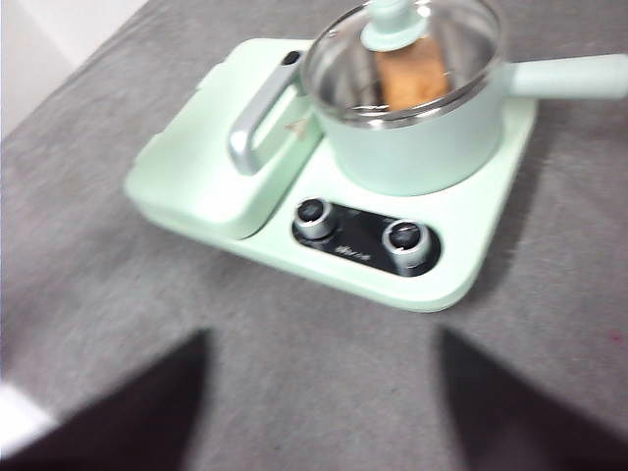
Question: Between the spot at pixel (503, 235) and the spot at pixel (244, 64), which is further from where the shot was taken?
Answer: spot at pixel (244, 64)

Question: Estimate the distance between the camera and the spot at pixel (566, 126). [centimetres] Leave out the unit.
Answer: 43.6

Question: Is the spot at pixel (99, 257) in excess of 80 cm from the lens?
Answer: Nope.

